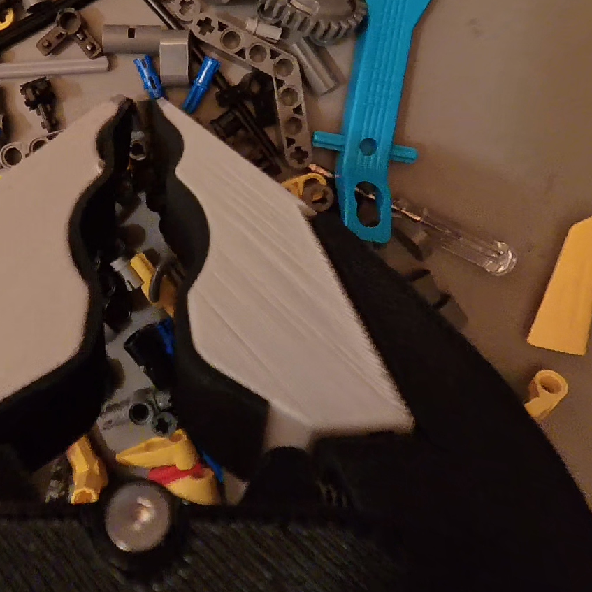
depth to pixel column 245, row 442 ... 7.6 centimetres.
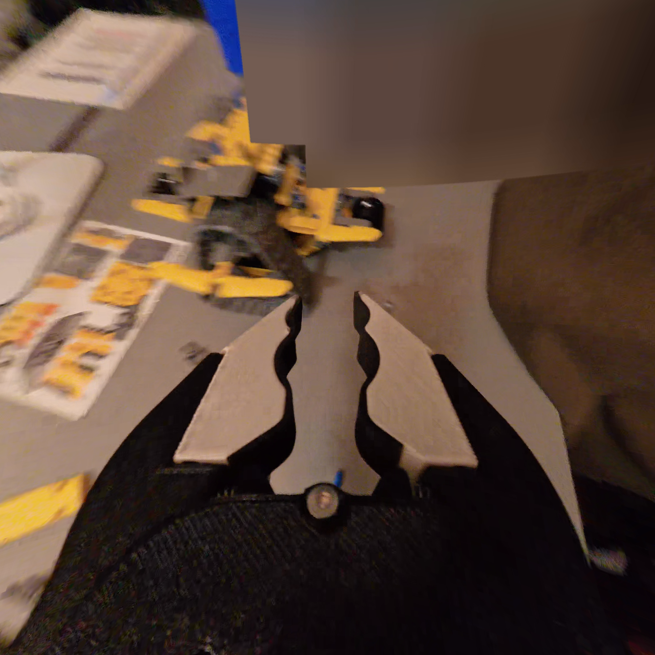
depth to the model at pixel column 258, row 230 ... 17.8 centimetres.
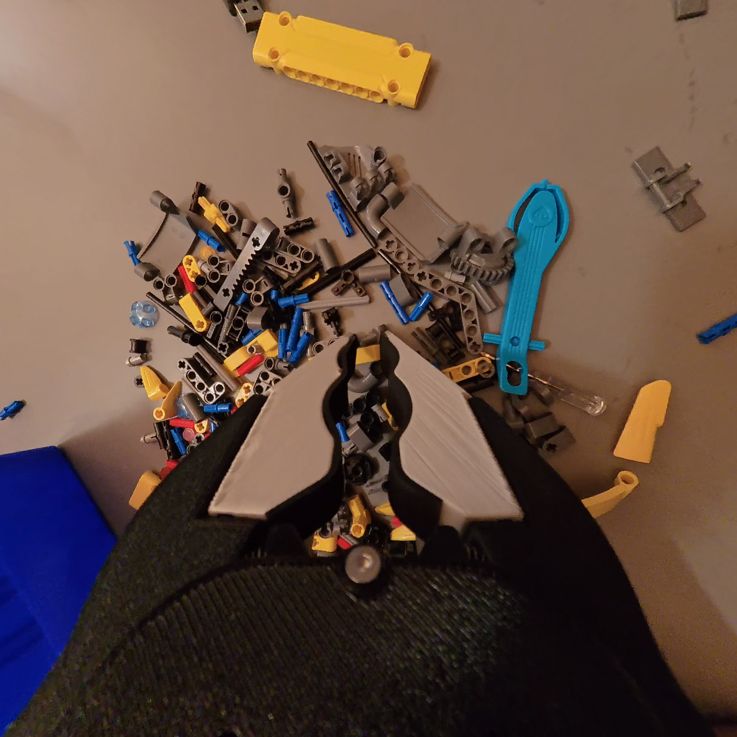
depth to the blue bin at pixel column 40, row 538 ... 16.0 centimetres.
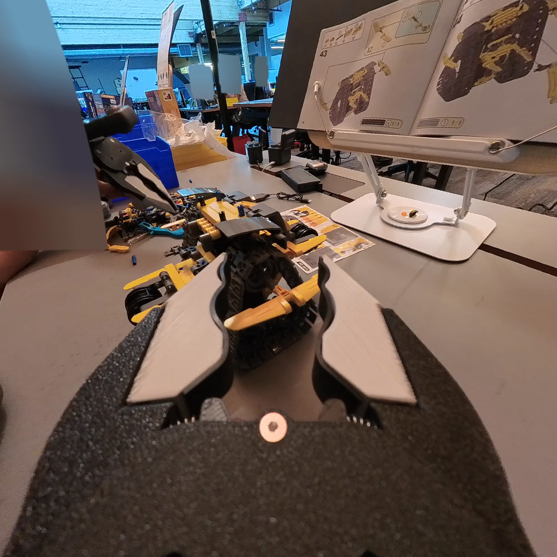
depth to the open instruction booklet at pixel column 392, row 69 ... 27.0 centimetres.
